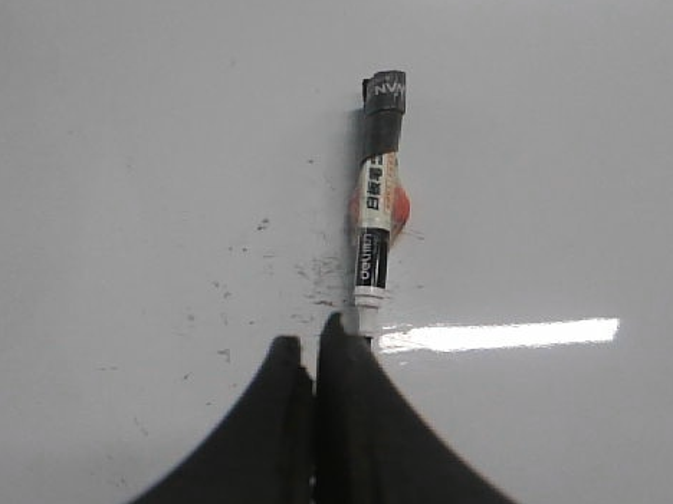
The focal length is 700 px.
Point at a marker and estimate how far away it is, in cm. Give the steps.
Position in the image: (380, 203)
Edges: (380, 72), (380, 306)
Size in the image = 306 − 72 = 234 px
Real size ≈ 11.5 cm
Distance from the camera = focal length × real size ÷ size in the image = 700 × 11.5 ÷ 234 = 34.4 cm
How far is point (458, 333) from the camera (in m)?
0.344
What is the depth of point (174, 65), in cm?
37.8
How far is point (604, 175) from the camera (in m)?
0.360
